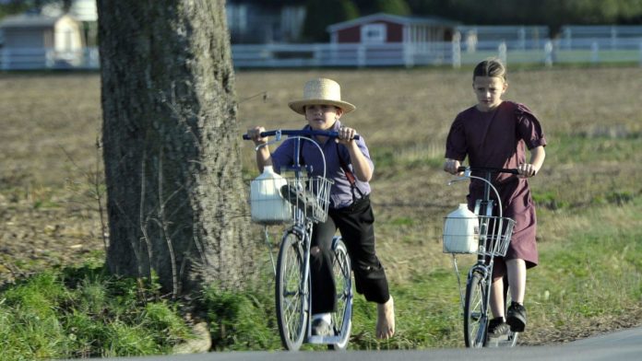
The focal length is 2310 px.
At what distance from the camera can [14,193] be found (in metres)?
27.0

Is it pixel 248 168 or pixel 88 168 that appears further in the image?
pixel 88 168

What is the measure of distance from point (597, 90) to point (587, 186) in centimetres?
3805

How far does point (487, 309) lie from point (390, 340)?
1.75 metres

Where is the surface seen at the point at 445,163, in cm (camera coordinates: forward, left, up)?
(1391, -75, 10)

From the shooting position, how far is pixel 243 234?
1490 cm

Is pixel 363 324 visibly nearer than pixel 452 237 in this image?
No

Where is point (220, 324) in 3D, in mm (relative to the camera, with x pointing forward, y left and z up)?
(14078, 610, -880)

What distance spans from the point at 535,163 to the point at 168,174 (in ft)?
7.60

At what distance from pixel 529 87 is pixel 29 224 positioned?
49446 mm

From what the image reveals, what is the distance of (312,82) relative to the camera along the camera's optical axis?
43.7ft

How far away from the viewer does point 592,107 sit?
53.7 metres

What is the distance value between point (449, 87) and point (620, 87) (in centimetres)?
707

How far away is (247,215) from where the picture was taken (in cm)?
1502

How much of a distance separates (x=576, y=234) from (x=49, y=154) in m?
18.1

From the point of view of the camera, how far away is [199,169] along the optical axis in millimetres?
14430

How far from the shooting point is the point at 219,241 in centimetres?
1458

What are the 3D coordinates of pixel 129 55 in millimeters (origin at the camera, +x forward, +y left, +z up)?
(14367, 1190, 777)

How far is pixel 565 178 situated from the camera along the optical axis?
30484 millimetres

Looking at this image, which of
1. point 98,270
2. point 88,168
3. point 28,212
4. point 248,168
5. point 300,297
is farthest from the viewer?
point 88,168

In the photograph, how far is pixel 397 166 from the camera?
3381 cm

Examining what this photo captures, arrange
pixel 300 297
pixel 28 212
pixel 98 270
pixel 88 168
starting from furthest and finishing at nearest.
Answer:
pixel 88 168 → pixel 28 212 → pixel 98 270 → pixel 300 297

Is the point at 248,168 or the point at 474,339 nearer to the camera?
the point at 474,339
